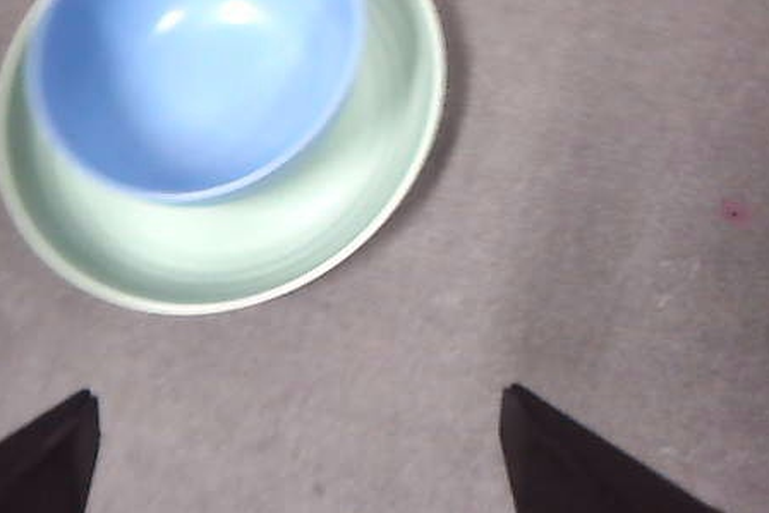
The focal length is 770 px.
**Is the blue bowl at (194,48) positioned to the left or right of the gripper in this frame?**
Left, I think.

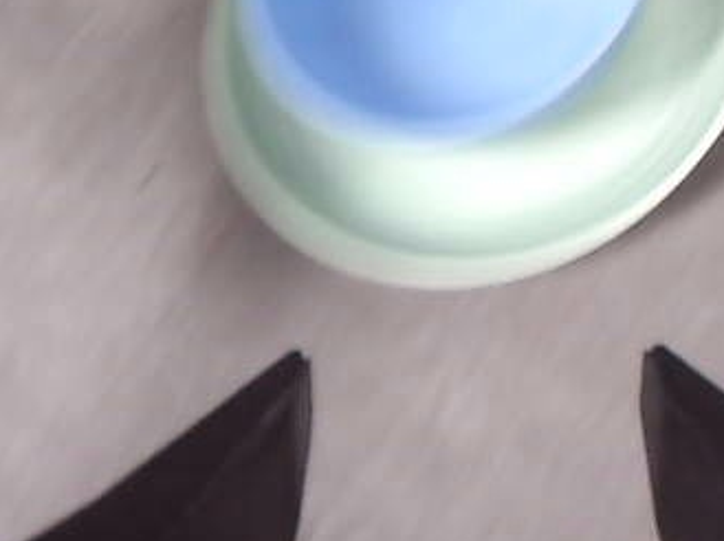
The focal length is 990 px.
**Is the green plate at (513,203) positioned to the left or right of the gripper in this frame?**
Right, I think.

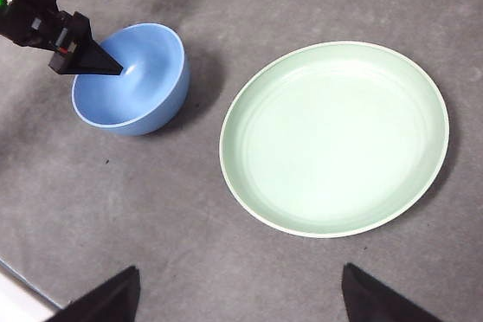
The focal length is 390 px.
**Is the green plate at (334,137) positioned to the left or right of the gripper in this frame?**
Right, I think.

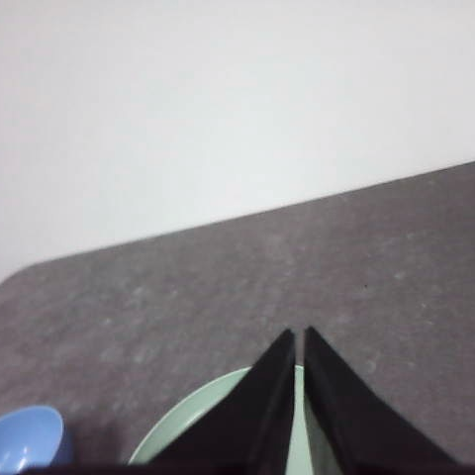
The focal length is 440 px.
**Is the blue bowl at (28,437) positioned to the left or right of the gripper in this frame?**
Left, I think.

